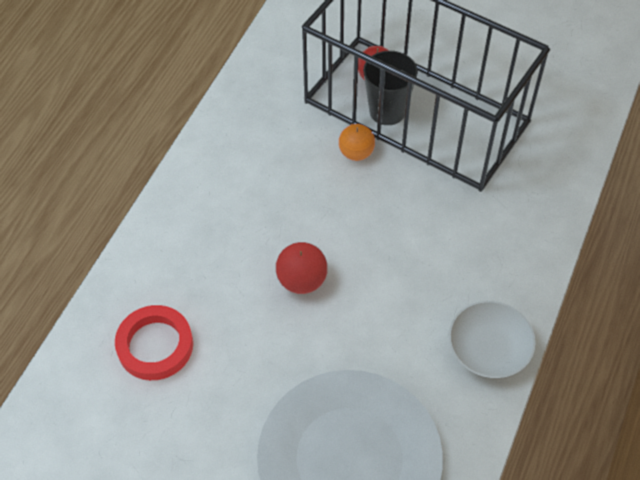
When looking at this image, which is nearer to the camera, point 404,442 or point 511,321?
point 404,442

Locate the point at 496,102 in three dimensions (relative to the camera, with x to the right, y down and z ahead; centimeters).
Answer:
(30.1, -23.5, 170.0)

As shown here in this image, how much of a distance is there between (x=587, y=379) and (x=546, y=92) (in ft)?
2.85

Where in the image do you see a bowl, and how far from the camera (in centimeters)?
(492,339), 146.8 centimeters

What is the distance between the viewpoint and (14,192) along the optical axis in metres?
2.63

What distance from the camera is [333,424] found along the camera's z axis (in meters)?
1.40

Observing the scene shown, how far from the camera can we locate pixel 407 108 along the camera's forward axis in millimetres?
1564

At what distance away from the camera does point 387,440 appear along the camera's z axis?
1.39 m

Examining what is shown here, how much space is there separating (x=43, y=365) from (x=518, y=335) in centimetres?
69.7

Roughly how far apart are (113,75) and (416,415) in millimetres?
1772

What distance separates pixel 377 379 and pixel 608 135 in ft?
1.99

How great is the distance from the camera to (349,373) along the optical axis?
1.43m

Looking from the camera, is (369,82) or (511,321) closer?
(511,321)

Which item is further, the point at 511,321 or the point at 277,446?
the point at 511,321

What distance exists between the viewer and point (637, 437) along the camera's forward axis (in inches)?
77.40

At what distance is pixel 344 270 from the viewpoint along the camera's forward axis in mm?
1538

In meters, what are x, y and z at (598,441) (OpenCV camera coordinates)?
(0.628, 0.454, 2.246)

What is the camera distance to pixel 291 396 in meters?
1.41
